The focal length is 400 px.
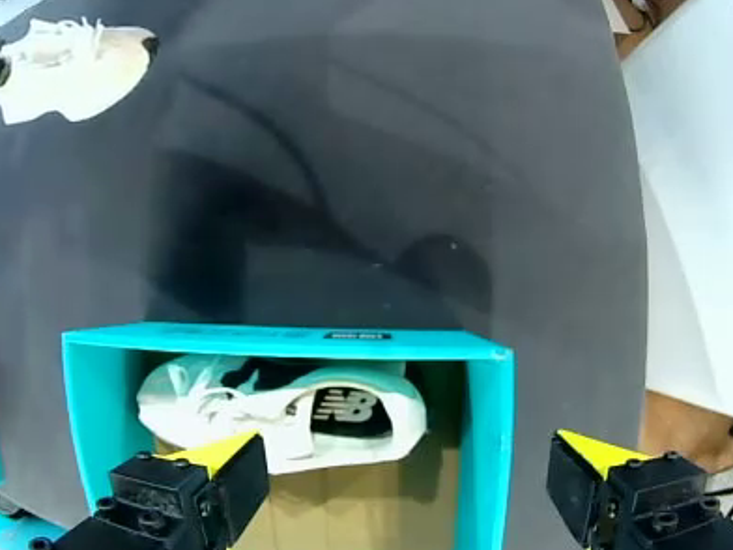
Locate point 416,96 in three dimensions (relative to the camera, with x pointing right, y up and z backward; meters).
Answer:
(0.052, 0.203, -0.414)

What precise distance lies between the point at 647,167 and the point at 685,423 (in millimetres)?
1016

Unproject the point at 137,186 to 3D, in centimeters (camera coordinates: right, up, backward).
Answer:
(-28.4, 10.9, -42.0)

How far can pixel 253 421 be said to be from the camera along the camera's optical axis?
30.2 cm

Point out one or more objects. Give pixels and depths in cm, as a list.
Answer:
- teal shoebox (479,449): 31.0 cm

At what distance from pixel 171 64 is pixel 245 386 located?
16.63 inches

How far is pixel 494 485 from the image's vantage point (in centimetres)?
26.0

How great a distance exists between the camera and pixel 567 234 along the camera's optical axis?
40.0 cm

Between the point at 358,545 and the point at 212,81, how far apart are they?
578 mm

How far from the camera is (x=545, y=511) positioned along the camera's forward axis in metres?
0.379

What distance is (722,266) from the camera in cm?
67.2

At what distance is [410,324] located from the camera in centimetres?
40.0

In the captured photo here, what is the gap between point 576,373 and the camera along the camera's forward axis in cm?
39.0

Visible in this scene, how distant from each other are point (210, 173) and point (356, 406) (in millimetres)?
298

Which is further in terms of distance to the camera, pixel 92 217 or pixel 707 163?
pixel 707 163

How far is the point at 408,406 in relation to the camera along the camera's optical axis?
293mm

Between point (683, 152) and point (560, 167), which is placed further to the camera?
point (683, 152)

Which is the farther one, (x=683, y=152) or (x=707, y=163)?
(x=683, y=152)
